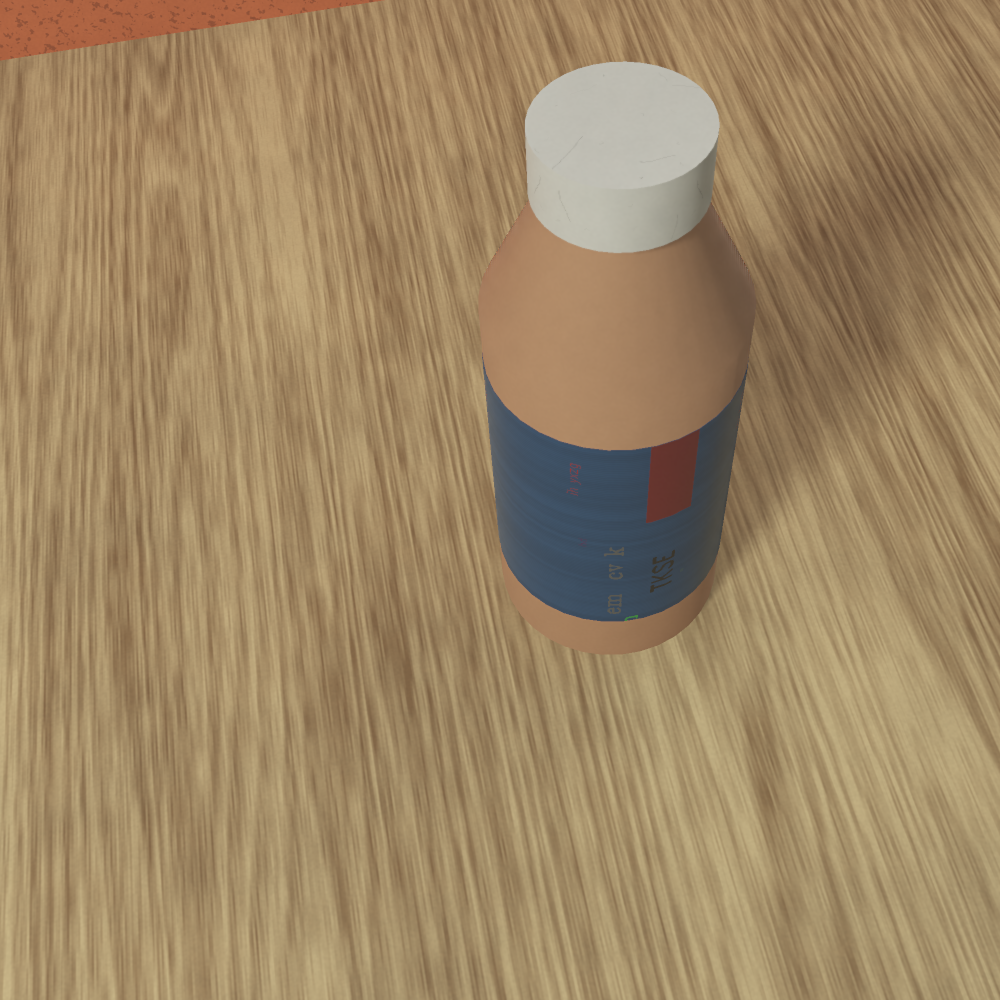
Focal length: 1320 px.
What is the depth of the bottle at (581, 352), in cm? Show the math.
True span ≈ 4.8 cm
Edges: (481, 338), (745, 377)
Apparent span = sqrt((745 - 481)^2 + (377 - 338)^2) = 267 px
Depth = focal length * true span / apparent span = 1320 * 4.8 / 267 = 23.7 cm
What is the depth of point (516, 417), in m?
0.24
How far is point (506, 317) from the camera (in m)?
0.23
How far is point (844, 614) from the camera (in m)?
0.30
